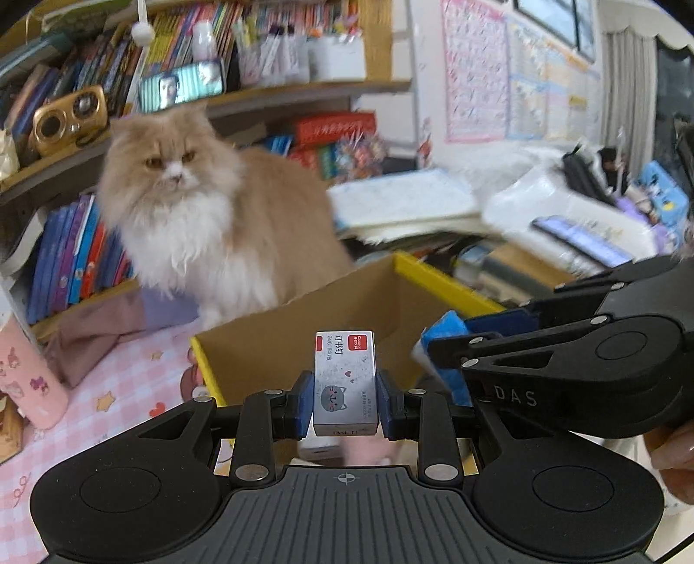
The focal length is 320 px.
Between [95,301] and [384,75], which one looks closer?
[95,301]

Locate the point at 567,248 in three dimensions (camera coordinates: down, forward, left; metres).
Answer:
(-0.068, 0.358, -0.292)

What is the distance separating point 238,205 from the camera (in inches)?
14.51

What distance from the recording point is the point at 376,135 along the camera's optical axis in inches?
28.88

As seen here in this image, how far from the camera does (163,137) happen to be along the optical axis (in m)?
0.284

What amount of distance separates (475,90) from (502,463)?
4.993 feet

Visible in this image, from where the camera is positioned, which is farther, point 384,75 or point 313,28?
point 384,75

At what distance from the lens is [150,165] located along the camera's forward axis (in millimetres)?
282

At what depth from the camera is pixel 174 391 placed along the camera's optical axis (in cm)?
36.8

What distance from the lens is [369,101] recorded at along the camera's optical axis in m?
0.793

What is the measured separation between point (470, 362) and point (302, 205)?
0.349 meters

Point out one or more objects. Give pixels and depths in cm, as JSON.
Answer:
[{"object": "fluffy cream-and-white cat", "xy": [194, 204], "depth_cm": 33.1}, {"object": "cat drawing", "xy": [333, 398], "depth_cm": 14.5}]

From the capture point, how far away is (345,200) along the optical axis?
551 millimetres

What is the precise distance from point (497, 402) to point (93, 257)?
678 mm

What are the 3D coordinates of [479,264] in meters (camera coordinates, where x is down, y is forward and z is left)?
(-0.054, 0.466, -0.201)

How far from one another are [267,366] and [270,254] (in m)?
0.137

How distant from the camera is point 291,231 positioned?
1.310ft

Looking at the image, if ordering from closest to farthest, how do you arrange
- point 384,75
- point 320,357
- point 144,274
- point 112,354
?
point 320,357 → point 144,274 → point 112,354 → point 384,75
